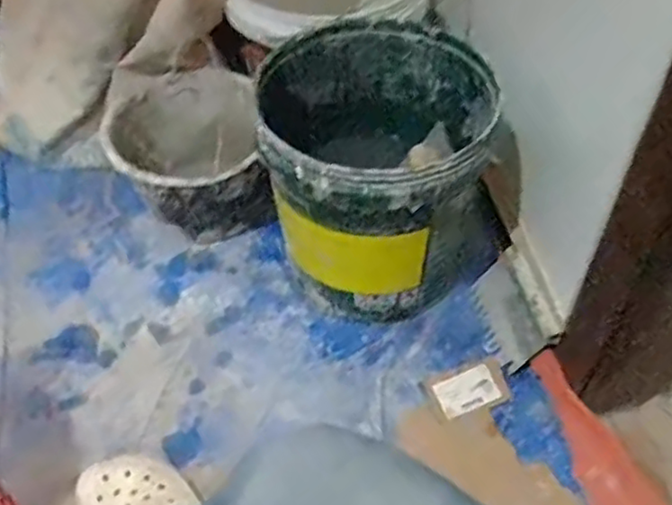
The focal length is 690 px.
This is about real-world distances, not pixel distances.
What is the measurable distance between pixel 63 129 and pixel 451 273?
27.65 inches

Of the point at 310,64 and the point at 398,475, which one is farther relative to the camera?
the point at 310,64

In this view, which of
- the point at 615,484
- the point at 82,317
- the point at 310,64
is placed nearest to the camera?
the point at 615,484

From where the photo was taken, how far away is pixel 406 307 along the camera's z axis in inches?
38.45

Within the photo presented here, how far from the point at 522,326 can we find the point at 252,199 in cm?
43.1

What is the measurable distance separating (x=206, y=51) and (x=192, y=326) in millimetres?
438

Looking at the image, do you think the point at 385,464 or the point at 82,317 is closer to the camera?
the point at 385,464

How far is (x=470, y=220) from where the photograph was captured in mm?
939

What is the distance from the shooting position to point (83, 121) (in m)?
1.177

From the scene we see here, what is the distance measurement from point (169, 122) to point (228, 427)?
0.535 m

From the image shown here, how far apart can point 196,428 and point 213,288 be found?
0.713 feet

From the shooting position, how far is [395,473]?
1.345ft

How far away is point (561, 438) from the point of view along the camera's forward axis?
2.889ft

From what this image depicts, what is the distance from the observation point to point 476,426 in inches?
34.94

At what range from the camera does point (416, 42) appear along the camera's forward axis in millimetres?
924

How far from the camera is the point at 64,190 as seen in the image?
4.107ft

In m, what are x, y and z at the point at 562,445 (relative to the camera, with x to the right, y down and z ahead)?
(0.296, 0.251, 0.878)

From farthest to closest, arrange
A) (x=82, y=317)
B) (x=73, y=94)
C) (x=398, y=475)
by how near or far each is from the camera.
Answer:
(x=73, y=94)
(x=82, y=317)
(x=398, y=475)

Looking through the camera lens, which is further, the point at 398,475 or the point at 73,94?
the point at 73,94

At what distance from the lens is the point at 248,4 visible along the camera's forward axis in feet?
3.324

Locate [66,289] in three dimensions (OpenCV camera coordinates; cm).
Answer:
(-41.7, 5.8, 107.6)

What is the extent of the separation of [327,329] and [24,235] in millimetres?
548

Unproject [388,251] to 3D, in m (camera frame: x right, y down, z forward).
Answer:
(0.071, -0.001, 0.940)
